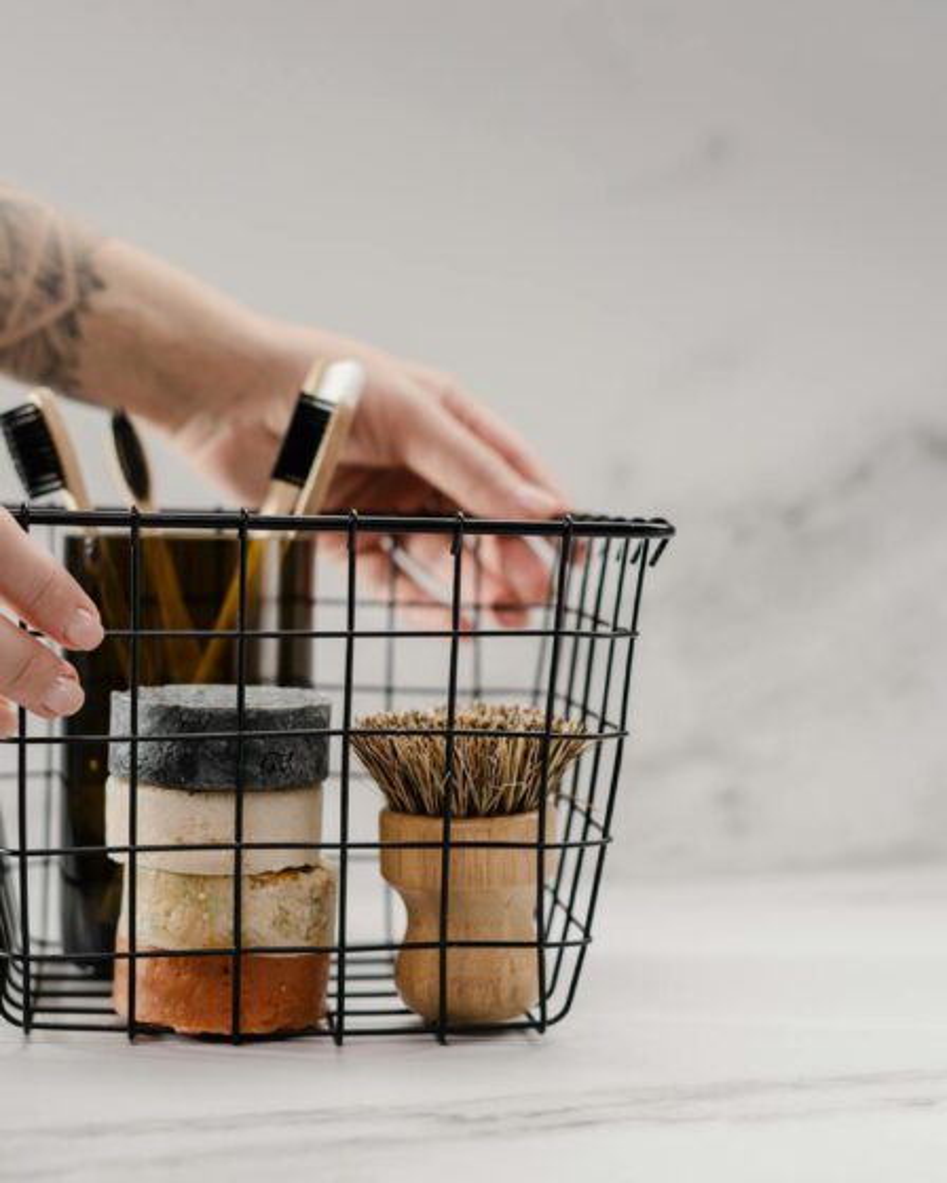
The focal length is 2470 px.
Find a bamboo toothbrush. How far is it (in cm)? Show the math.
Location: (296, 476)
Endpoints: (203, 679), (351, 362)
Size in pixels = sqrt((351 - 203)**2 + (679 - 362)**2) = 350 px
Physical size ~ 11.5 cm
Depth = focal length * physical size / size in pixels = 2470 * 11.5 / 350 = 81.2 cm
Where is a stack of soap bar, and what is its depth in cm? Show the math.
Location: (208, 877)
Endpoints: (216, 687), (229, 1029)
Size in pixels = sqrt((229 - 216)**2 + (1029 - 687)**2) = 342 px
Physical size ~ 10.2 cm
Depth = focal length * physical size / size in pixels = 2470 * 10.2 / 342 = 73.7 cm
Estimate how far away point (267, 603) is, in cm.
82.6
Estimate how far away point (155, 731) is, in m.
0.728
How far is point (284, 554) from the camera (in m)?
0.833
